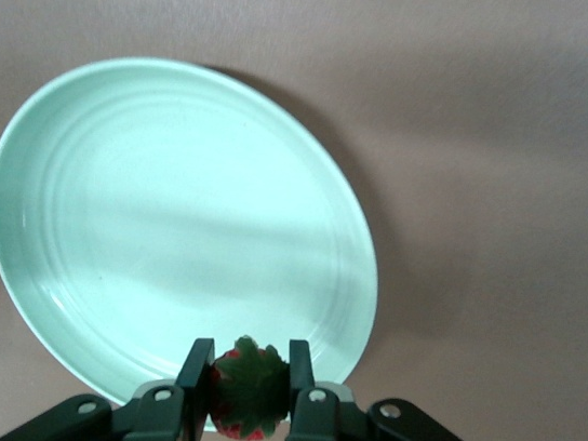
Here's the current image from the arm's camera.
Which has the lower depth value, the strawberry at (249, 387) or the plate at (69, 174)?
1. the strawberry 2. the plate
1
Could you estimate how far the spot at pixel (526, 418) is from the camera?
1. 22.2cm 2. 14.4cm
1
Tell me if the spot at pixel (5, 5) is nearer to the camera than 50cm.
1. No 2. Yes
2
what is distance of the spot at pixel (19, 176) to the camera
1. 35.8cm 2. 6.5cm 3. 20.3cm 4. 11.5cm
3
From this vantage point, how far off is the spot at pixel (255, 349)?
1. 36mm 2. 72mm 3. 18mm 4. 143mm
4
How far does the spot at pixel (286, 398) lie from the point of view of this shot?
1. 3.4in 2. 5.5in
2
